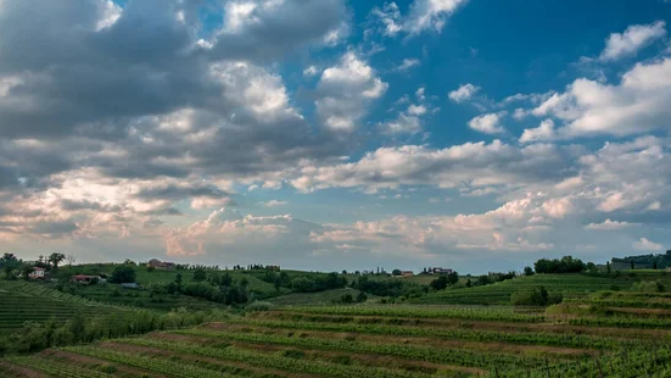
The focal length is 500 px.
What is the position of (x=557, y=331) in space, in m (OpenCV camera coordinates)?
(25.53, 16.36, 57.58)

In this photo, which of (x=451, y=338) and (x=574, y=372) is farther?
(x=451, y=338)

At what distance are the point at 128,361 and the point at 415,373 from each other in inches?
1815

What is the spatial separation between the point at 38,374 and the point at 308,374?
153 ft

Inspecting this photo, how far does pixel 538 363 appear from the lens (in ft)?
153

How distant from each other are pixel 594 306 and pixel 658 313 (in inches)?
269

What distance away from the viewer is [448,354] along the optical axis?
54.2 metres

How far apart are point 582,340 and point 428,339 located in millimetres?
18009

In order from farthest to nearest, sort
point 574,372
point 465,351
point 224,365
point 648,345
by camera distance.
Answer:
point 224,365 > point 465,351 > point 648,345 > point 574,372

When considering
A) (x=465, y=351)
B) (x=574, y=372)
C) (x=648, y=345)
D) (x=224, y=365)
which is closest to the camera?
(x=574, y=372)

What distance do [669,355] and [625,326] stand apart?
2288cm

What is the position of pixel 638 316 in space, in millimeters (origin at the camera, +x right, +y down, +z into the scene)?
(35347, 14854, 58445)

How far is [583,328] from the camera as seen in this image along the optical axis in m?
57.1

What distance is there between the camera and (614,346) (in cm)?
4843

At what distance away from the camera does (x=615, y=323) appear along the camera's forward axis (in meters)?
57.1

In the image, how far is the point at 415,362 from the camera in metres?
54.3

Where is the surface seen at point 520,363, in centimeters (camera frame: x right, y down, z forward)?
(1783, 1686, 4808)

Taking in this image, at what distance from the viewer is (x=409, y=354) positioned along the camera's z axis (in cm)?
5687

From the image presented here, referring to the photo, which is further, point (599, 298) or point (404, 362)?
point (599, 298)

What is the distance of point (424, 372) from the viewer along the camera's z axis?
51.1m

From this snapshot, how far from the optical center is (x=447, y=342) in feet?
199

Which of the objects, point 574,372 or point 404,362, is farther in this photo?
point 404,362

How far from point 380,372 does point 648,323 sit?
99.3 feet
